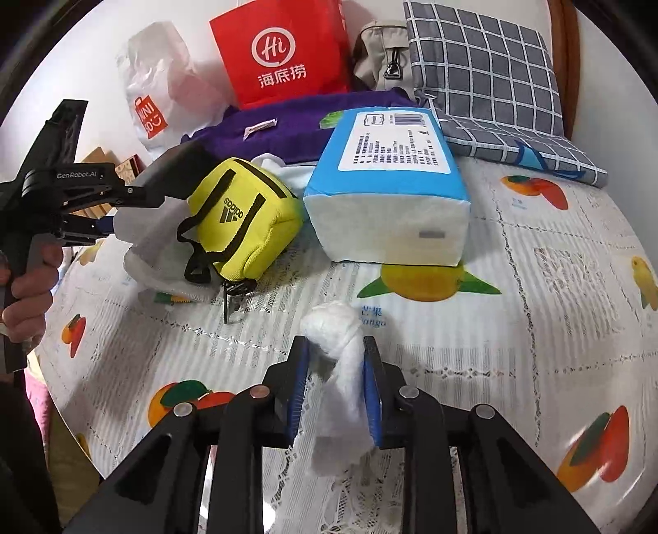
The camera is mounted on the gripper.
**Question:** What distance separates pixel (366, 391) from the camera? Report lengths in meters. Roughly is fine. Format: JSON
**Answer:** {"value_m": 0.09}

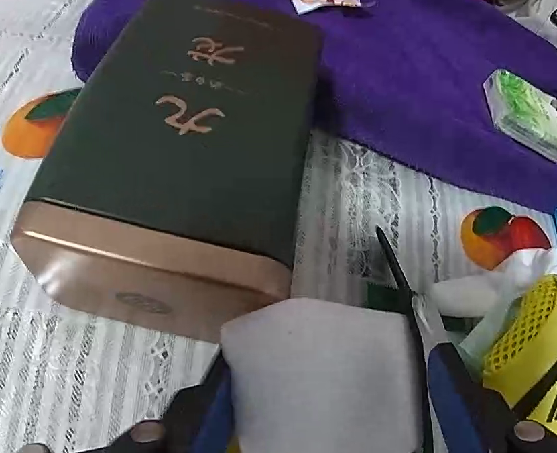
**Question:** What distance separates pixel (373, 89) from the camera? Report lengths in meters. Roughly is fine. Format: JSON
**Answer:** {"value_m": 0.19}

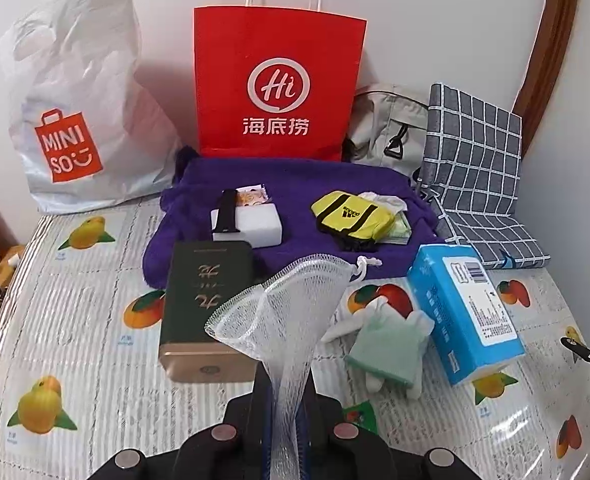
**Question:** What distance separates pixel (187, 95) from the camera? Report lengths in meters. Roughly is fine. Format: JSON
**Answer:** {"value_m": 0.48}

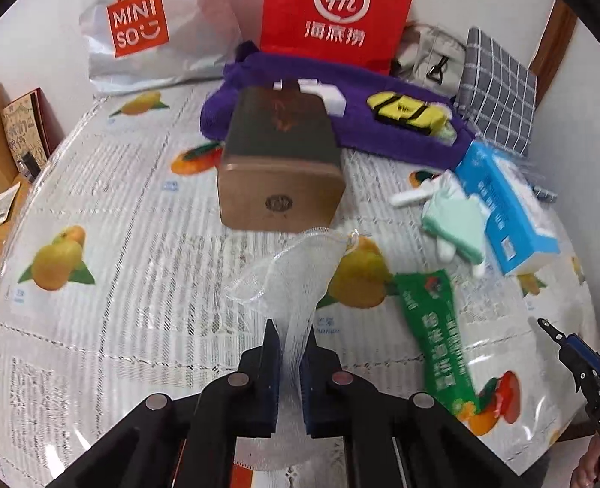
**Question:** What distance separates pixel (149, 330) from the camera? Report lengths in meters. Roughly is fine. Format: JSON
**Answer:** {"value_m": 0.14}

